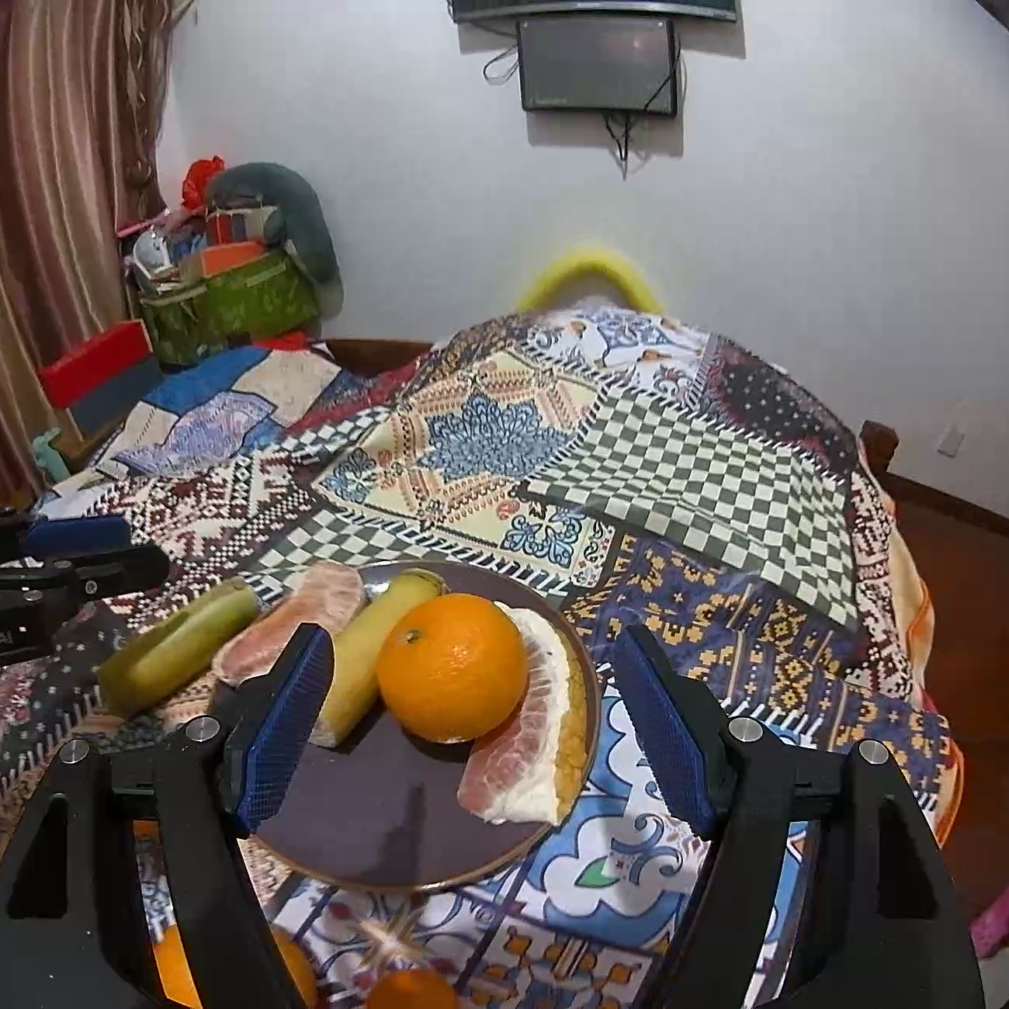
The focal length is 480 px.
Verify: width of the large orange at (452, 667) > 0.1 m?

no

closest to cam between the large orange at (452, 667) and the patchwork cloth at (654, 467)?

the large orange

